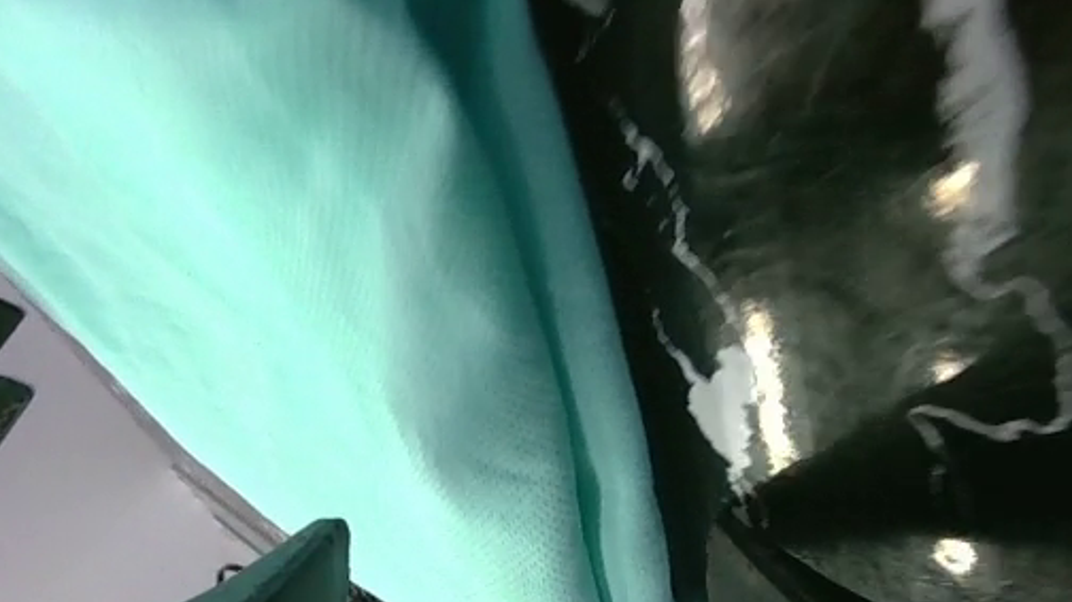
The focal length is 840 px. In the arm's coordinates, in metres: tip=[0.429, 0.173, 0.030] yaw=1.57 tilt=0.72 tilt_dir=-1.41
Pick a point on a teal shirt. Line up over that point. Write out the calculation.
Teal shirt: at (335, 271)
Going straight down, the gripper lands at: (526, 534)
Offset right in the image ≈ -0.042 m
Offset up in the image ≈ 0.037 m
Image right, in the arm's axes = (cos(yaw), sin(yaw)) = (cos(1.57), sin(1.57)) = (0.001, 1.000)
Image up, in the arm's axes = (-sin(yaw), cos(yaw)) = (-1.000, 0.001)
Move = offset right · image right + offset up · image up = -0.042 · (0.001, 1.000) + 0.037 · (-1.000, 0.001) = (-0.037, -0.042) m
Target = tip + move = (0.429, 0.173) + (-0.037, -0.042) = (0.392, 0.131) m
Length of the move = √((-0.037)² + (-0.042)²) = 0.056 m
Lined up to begin with (within 0.02 m)? 0.056 ≥ 0.02, so no
